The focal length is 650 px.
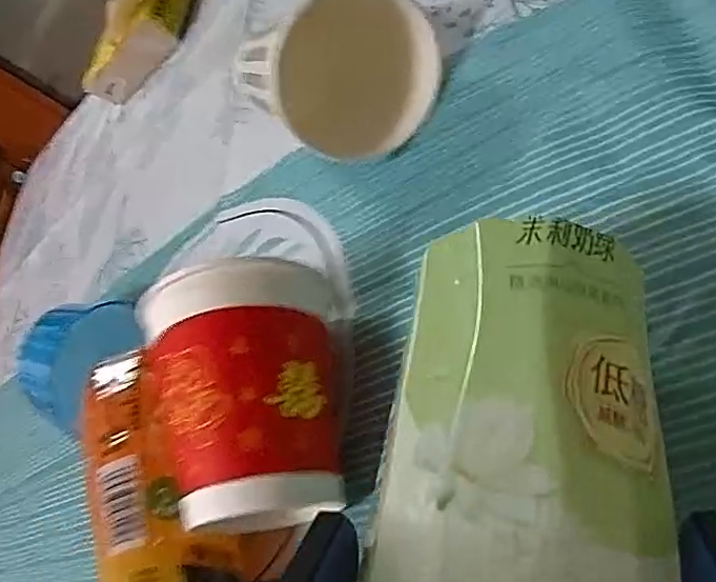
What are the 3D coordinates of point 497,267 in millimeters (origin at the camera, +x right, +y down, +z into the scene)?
(28, -5, 126)

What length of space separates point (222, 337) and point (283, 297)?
23mm

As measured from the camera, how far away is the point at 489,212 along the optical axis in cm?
21.7

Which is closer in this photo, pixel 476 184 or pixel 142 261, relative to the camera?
pixel 476 184

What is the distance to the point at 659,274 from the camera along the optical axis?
0.544 feet

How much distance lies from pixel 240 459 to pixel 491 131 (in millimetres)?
146

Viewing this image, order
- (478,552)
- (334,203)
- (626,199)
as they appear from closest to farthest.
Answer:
(478,552) < (626,199) < (334,203)

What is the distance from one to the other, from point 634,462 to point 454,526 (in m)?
0.035

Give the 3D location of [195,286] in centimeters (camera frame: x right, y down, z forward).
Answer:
(-5.2, -0.2, 20.1)

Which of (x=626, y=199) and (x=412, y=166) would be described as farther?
(x=412, y=166)

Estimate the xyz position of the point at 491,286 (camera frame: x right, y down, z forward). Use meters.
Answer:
(0.026, -0.001, 0.124)

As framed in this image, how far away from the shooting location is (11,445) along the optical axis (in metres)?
0.487

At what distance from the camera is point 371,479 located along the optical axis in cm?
21.0

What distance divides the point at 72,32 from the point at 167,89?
31.8 cm

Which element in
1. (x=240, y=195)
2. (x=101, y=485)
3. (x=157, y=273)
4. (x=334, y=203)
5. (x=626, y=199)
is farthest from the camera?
(x=157, y=273)

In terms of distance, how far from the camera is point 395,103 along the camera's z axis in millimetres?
262

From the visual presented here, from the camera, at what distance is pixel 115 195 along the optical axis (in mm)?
493

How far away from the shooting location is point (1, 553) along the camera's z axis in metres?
0.445

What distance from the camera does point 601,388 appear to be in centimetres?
11.1

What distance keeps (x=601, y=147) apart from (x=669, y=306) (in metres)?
0.063

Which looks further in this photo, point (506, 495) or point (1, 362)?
point (1, 362)

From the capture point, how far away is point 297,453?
0.188 metres

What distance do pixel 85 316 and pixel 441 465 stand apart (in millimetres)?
239
